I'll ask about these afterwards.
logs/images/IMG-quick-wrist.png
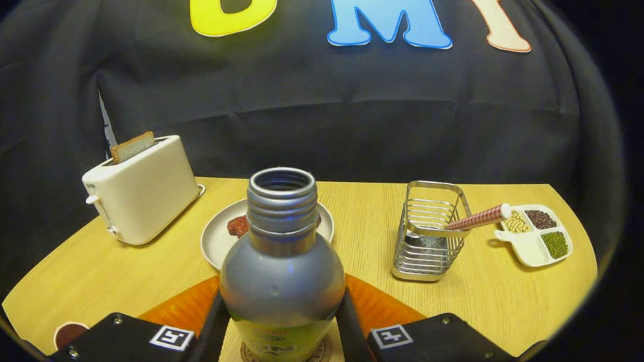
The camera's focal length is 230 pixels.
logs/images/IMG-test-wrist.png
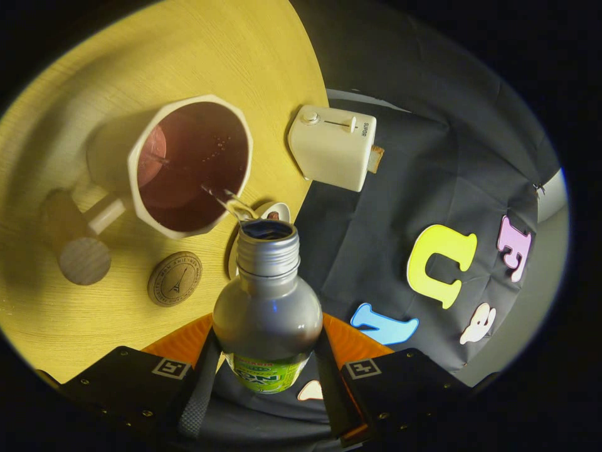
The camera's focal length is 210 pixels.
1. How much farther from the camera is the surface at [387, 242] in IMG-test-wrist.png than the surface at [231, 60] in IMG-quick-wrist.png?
158 mm.
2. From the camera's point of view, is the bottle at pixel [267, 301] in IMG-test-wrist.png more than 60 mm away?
Yes.
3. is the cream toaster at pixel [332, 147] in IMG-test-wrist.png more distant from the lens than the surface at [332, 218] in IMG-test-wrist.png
No.
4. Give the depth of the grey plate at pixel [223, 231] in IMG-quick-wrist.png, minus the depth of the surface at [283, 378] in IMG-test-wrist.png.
243 mm.
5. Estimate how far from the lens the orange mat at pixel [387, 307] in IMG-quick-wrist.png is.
98 mm.
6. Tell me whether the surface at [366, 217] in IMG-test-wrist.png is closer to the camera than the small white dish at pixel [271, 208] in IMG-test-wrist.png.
No.
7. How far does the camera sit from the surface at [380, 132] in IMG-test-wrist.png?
702 mm.
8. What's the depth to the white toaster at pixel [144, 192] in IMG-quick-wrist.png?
336 mm.
